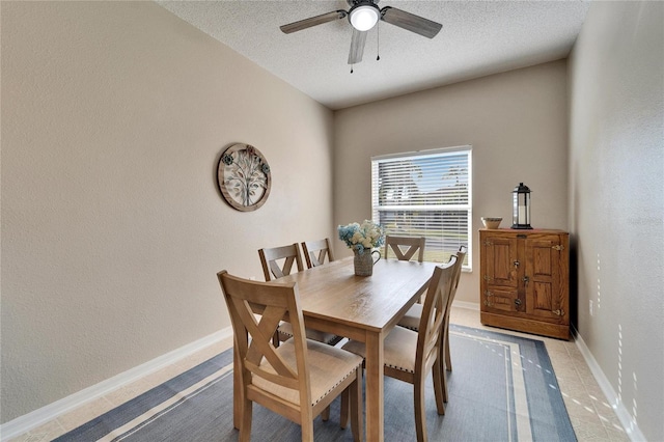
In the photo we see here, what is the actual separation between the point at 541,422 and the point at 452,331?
4.11ft

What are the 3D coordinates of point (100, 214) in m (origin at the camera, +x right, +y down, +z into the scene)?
(-1.62, -0.05, 1.98)

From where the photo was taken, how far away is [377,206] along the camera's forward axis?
4262 mm

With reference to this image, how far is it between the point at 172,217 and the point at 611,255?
3253 millimetres

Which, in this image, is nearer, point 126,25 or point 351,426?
point 351,426

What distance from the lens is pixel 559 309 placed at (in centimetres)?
264

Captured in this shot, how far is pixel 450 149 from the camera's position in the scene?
11.8 feet

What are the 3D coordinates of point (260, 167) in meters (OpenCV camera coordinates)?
(-0.81, -0.61, 3.22)

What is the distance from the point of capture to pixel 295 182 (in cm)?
379

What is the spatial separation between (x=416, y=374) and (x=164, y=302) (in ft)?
6.73

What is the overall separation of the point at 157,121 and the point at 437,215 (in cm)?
330

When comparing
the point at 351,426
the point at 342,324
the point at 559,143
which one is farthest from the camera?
the point at 559,143

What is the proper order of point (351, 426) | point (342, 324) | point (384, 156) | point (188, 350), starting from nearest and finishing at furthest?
point (342, 324)
point (351, 426)
point (188, 350)
point (384, 156)

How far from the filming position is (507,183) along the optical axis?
3.33 metres

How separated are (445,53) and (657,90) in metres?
1.99

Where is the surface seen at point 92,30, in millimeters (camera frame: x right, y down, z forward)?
(-1629, -1297, 1925)

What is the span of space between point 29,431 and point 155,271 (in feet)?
3.58

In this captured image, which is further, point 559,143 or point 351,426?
point 559,143

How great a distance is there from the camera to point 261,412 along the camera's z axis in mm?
1771

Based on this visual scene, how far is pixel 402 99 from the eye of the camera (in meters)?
3.97

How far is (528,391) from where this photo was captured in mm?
1922

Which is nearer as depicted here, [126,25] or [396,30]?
[126,25]

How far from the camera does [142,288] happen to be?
221 cm
